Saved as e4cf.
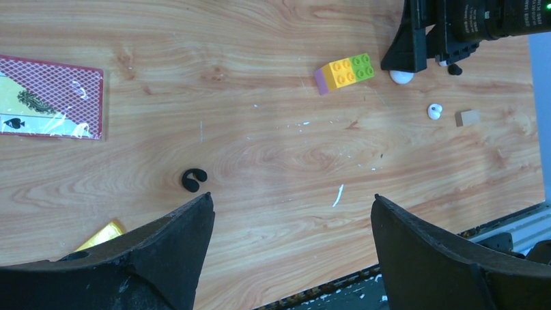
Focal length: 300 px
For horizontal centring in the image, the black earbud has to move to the right.
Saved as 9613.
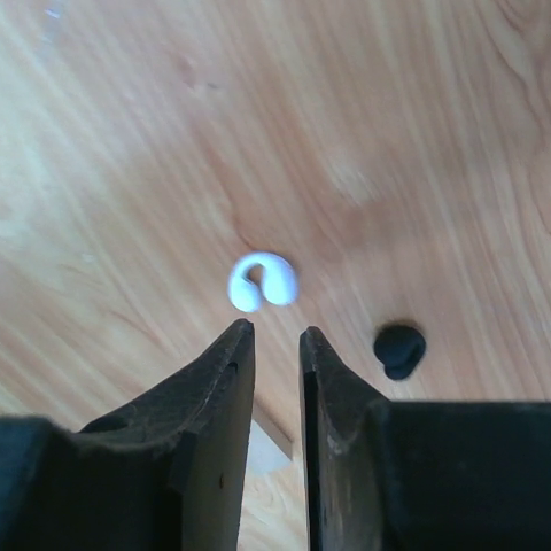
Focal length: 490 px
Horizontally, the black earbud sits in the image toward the right.
